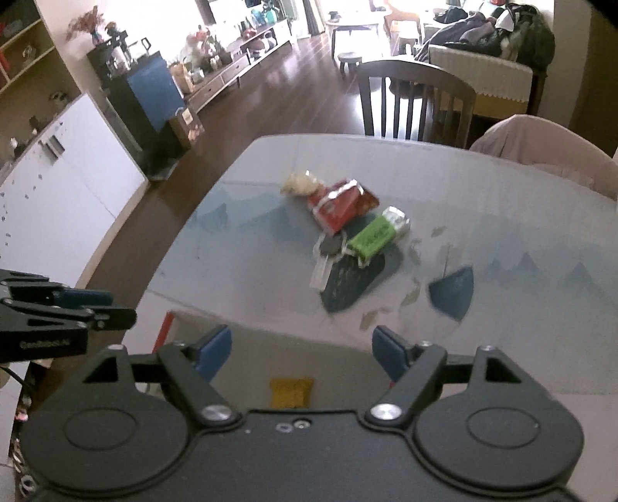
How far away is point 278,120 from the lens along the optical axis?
2210 millimetres

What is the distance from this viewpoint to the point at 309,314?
41.6cm

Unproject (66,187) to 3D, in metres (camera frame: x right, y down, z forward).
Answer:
(-1.538, -0.485, 1.347)

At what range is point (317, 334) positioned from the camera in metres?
0.399

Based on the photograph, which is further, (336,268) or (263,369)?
(336,268)

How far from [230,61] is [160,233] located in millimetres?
2120

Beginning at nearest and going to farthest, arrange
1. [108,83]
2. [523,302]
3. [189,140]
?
[523,302] < [108,83] < [189,140]

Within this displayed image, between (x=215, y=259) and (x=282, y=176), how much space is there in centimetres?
22.8

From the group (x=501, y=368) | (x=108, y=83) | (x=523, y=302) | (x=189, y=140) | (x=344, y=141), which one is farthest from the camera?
(x=189, y=140)

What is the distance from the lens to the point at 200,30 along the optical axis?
7.286ft

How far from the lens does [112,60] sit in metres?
1.462

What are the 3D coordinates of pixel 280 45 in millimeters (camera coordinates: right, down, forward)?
(-317, -3062, 3211)

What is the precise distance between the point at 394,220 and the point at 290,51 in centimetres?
422.4

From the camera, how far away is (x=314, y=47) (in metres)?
3.316

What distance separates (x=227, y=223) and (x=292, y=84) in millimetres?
2732

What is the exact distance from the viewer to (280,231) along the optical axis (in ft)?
1.681

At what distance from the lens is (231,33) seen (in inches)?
105.94

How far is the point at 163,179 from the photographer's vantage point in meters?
2.031

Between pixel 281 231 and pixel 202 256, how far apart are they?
0.519 feet

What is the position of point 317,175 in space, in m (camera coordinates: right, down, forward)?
(0.029, -0.177, 0.570)

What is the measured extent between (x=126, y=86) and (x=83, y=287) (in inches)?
59.51

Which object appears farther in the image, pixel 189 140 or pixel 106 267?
pixel 189 140

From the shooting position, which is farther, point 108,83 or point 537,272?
point 108,83
